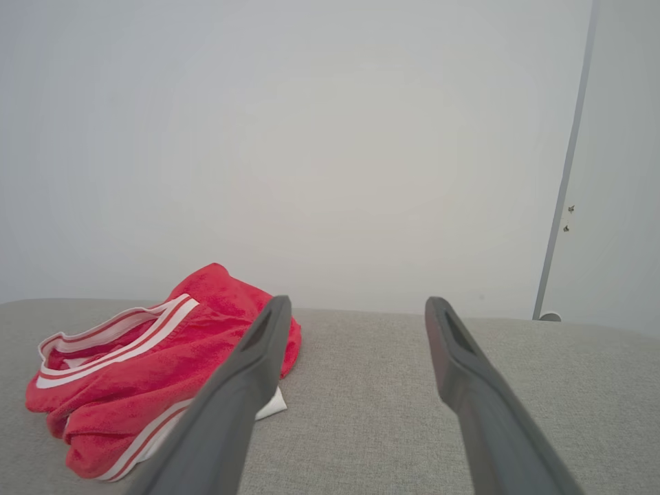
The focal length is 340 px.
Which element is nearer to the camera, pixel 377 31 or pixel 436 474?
pixel 436 474

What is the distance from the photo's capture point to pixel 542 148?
52.1 centimetres

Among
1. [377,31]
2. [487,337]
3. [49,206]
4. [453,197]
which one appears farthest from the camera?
[49,206]

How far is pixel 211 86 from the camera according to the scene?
0.57 meters

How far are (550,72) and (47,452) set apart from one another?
73.3 cm

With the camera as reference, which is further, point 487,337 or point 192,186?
point 192,186

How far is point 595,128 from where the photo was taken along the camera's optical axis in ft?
1.70

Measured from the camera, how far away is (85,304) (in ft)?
1.86

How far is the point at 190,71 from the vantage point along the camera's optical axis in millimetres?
571

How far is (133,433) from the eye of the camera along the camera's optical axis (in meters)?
0.25

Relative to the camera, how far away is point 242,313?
13.13 inches

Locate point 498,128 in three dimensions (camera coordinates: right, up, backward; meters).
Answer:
(0.267, 0.190, -0.523)

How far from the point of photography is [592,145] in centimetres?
52.8

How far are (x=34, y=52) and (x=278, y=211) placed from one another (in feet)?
1.68

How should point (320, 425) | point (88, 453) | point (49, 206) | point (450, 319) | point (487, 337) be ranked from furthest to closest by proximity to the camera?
1. point (49, 206)
2. point (487, 337)
3. point (320, 425)
4. point (88, 453)
5. point (450, 319)

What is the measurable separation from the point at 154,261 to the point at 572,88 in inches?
31.34

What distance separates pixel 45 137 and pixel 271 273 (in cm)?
49.5

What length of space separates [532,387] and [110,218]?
75.4cm

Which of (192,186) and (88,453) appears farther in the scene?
(192,186)

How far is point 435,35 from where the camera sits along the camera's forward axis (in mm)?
493

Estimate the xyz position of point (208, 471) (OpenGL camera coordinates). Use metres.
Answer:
(-0.022, -0.041, -0.064)

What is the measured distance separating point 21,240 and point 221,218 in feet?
1.54

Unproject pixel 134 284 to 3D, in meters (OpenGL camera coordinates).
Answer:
(-0.404, -0.078, -0.733)
